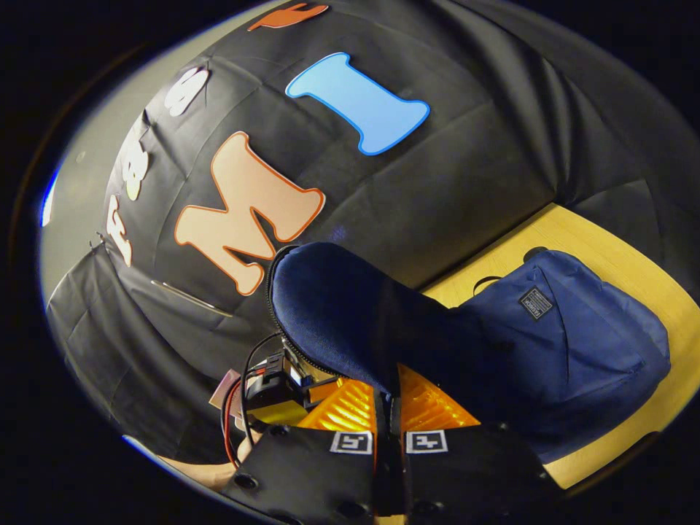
Q: I'd like the distance from the camera to pixel (356, 148).
a. 39 cm b. 63 cm c. 168 cm d. 103 cm
A: a
Q: Estimate how far pixel (364, 138) lies from the black cloth wall at (477, 190) in the physical scene.
a. 55 cm b. 25 cm
A: b
Q: From where this photo was taken, how far away is the black cloth wall at (477, 190)?
a. 19 cm b. 83 cm c. 173 cm d. 40 cm
A: d
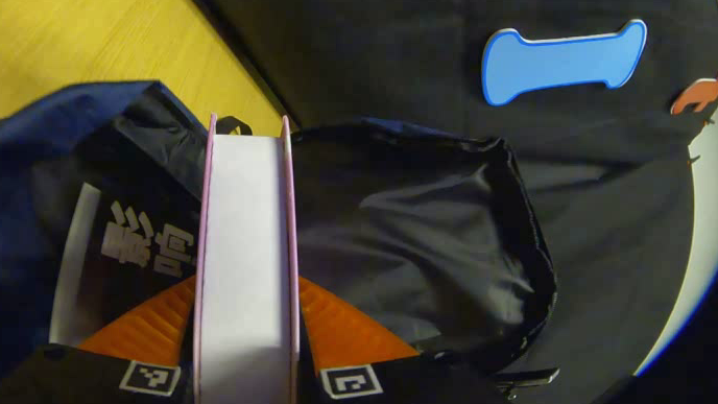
Q: I'd like the distance from the camera to pixel (430, 33).
a. 17 cm b. 35 cm
A: b
Q: Estimate how far pixel (282, 206) lies from the wooden tabletop at (24, 21) in the physical scene.
a. 45 cm b. 78 cm c. 26 cm
A: c
Q: From where this photo was taken, how far away is the pink-covered book at (245, 220)?
a. 12 cm b. 21 cm
A: a
